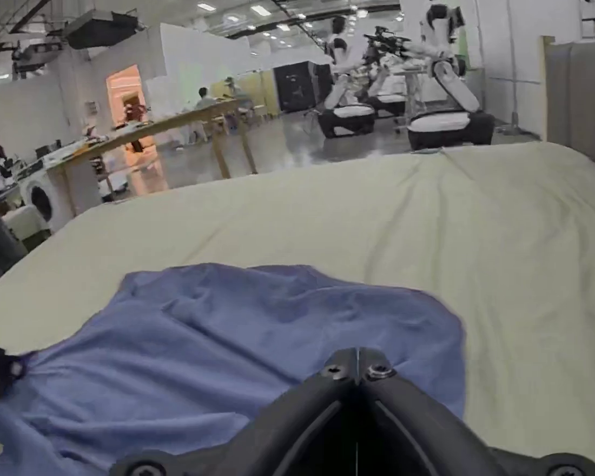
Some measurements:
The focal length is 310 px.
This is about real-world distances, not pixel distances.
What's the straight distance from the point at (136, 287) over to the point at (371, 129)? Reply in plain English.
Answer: About 361 centimetres.
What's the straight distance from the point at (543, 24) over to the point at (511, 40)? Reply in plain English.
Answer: About 58 centimetres.
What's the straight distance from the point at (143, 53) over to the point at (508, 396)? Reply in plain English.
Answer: About 810 centimetres.
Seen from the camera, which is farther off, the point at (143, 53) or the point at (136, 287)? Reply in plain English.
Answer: The point at (143, 53) sits farther back.
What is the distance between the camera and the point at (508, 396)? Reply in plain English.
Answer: I'd say 20 centimetres.
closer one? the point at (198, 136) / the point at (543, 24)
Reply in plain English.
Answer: That would be the point at (543, 24).
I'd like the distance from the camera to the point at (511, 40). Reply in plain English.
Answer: 210 centimetres.
